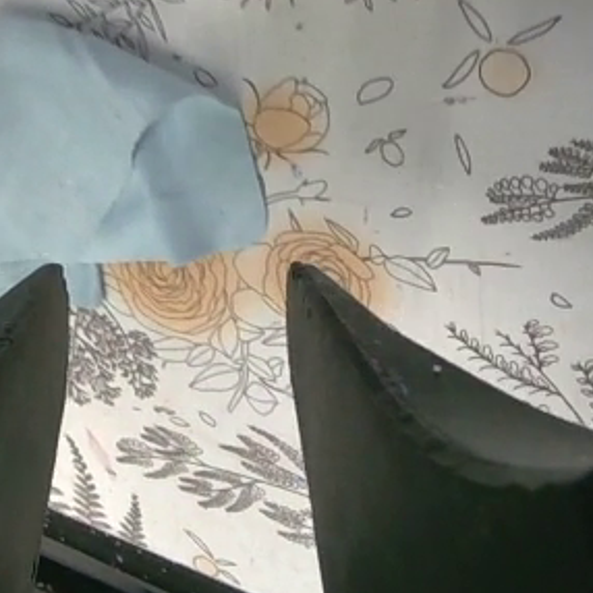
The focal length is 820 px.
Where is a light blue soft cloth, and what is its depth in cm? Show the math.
Position in the image: (83, 160)
Edge pixels: (13, 14), (110, 259)
Span in pixels = sqrt((110 - 13)^2 + (259 - 14)^2) = 264 px
Real span: about 6.9 cm
Depth = focal length * real span / span in pixels = 820 * 6.9 / 264 = 21.4 cm
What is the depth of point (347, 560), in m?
0.096
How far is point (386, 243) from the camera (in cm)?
17.9
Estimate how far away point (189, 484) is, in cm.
24.1
